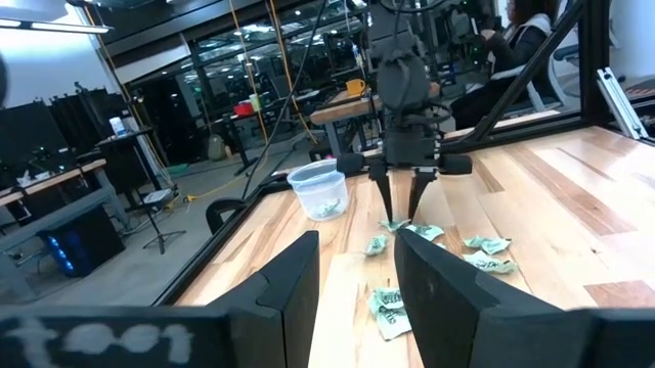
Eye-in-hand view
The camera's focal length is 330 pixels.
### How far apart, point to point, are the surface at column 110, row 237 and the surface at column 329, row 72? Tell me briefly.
Looks like 2.89 m.

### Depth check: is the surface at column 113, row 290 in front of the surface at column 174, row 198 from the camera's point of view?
Yes.

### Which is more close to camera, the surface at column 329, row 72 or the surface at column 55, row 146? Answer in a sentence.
That would be the surface at column 55, row 146.

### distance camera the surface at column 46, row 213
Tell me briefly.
2.96 m or so.

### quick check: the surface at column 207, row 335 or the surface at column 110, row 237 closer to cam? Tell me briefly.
Closer: the surface at column 207, row 335

